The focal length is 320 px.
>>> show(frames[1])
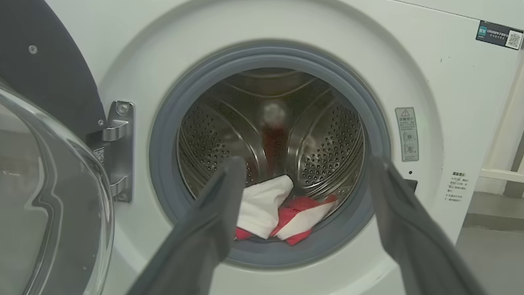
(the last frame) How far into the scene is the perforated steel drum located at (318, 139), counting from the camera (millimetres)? 792
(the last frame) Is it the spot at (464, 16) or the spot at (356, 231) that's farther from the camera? spot at (356, 231)
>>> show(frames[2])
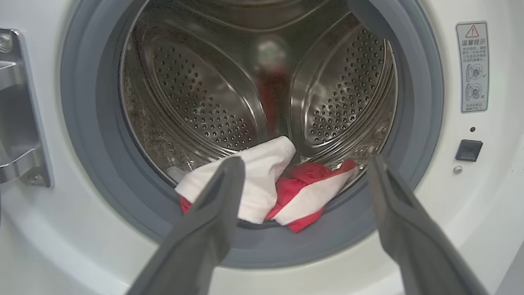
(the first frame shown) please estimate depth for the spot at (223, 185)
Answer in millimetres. 95
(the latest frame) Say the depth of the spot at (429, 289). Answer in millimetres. 61
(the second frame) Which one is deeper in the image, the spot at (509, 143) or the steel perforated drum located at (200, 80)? steel perforated drum located at (200, 80)
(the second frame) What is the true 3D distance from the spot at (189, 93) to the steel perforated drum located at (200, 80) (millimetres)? 37
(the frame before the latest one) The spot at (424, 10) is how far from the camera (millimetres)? 363
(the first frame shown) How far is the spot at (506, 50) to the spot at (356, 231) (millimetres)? 328
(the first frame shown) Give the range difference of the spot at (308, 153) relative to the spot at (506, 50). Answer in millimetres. 434
